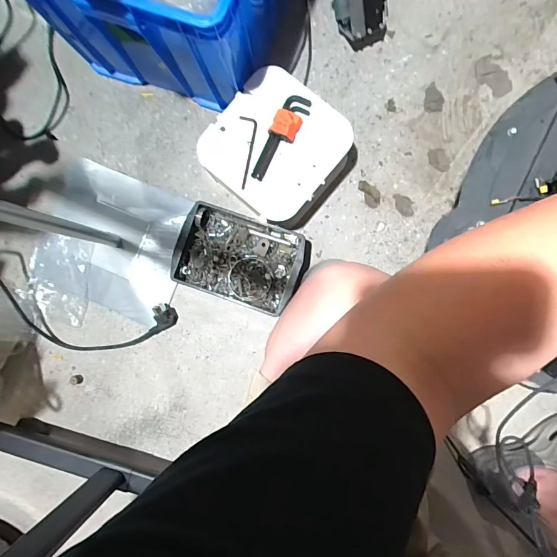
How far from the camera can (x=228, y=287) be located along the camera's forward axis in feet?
2.588

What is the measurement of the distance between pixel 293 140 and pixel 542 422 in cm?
74.6

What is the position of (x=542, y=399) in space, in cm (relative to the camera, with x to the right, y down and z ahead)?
(54.2, 24.8, 77.1)

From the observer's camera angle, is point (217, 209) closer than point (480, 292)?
No

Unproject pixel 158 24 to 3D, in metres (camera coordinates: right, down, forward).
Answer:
(-0.195, -0.413, 0.611)

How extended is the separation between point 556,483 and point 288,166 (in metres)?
0.719

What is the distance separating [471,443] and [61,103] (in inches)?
46.42

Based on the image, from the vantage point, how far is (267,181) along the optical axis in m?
0.725

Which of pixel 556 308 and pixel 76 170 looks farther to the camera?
pixel 76 170

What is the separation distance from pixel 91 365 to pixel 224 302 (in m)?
0.342

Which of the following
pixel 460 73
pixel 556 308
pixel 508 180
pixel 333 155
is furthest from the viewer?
pixel 460 73

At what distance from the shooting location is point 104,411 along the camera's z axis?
0.851 metres

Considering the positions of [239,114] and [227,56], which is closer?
[227,56]

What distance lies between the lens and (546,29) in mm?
785

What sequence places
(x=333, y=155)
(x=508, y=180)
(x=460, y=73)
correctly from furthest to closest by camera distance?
(x=460, y=73) → (x=333, y=155) → (x=508, y=180)

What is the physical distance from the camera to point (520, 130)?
2.079 ft

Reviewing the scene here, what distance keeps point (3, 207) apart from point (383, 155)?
70.4cm

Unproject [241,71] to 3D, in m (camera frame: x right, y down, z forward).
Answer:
(-0.070, -0.396, 0.718)

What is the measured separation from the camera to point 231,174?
2.367ft

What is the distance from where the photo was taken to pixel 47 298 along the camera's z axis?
863 millimetres

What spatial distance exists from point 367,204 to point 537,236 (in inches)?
24.38

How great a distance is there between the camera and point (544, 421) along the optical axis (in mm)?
754

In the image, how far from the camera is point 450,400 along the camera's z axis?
0.695 feet
